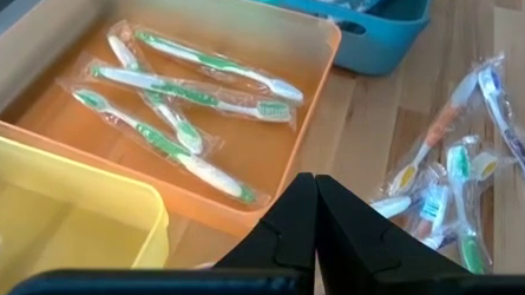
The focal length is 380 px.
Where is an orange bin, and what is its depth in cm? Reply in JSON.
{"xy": [5, 92], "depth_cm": 31.6}
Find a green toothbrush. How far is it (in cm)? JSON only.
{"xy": [271, 111], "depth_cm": 33.2}
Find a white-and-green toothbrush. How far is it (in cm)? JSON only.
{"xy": [188, 135], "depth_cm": 31.3}
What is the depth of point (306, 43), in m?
0.34
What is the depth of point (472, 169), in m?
0.30
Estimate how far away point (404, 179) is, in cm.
29.3
